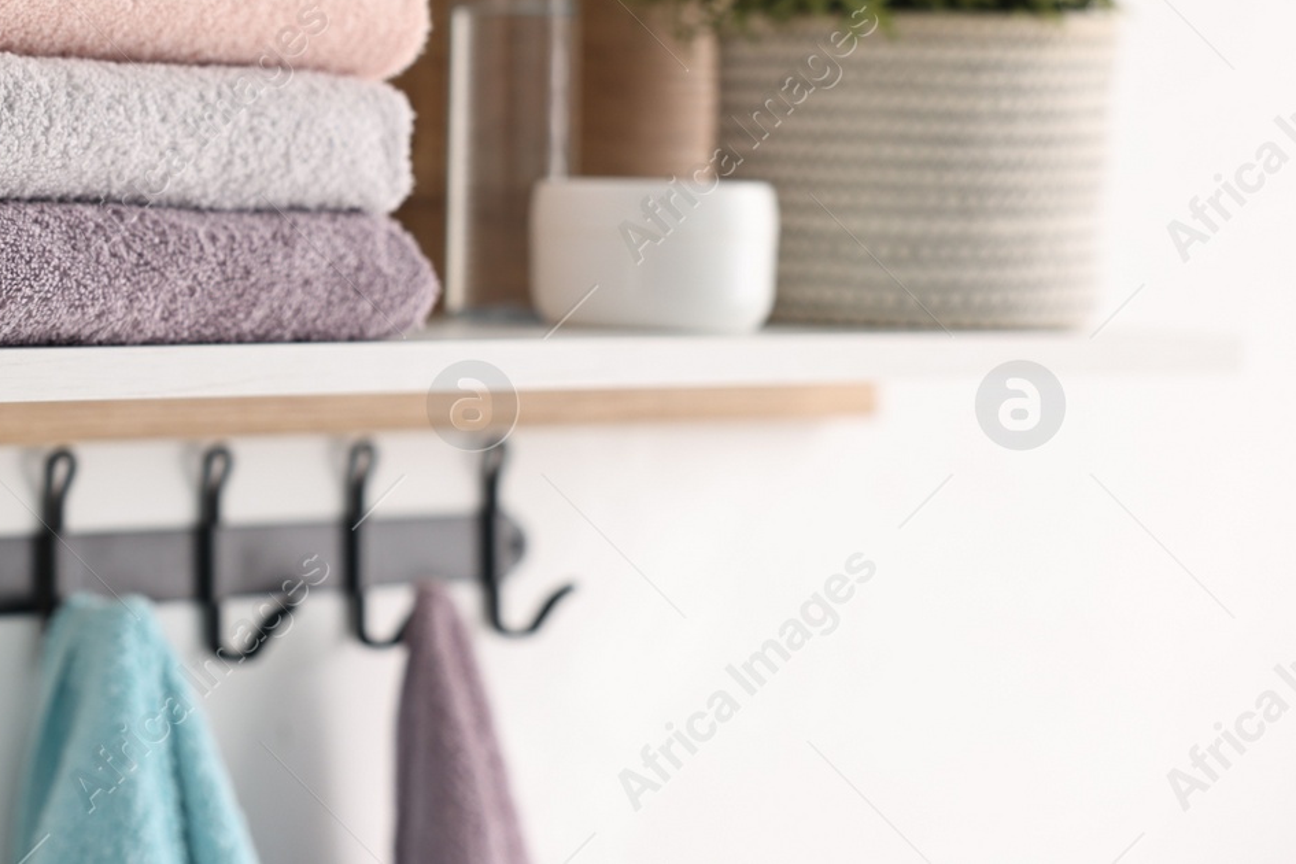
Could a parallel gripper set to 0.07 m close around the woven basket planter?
No.
